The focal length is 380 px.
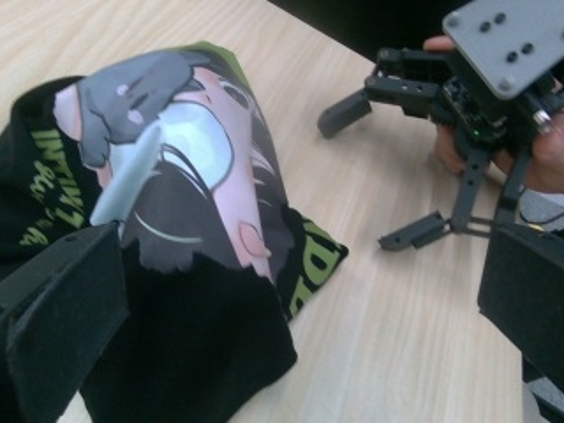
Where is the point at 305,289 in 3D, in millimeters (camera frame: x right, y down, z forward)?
(12, 41, 201)

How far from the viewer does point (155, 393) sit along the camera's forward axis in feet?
0.426

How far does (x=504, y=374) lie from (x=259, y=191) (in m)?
0.188

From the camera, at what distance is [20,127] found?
0.158 m

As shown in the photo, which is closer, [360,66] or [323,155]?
[323,155]

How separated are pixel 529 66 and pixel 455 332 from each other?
0.509 feet

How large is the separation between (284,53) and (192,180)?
0.798ft

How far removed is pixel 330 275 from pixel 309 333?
3.5 centimetres

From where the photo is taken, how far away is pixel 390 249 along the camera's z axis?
9.66 inches

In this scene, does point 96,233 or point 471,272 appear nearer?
point 96,233

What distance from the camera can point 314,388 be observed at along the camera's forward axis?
19.3 cm

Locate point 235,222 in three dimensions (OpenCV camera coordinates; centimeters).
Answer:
(-1.6, 0.4, 13.0)

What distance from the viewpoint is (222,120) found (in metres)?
0.151

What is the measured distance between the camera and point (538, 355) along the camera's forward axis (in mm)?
81

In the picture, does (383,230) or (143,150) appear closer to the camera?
(143,150)

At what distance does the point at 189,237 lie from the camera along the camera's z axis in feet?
0.393

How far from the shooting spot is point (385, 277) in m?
0.245

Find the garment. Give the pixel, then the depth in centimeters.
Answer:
(182, 177), 12.8 centimeters
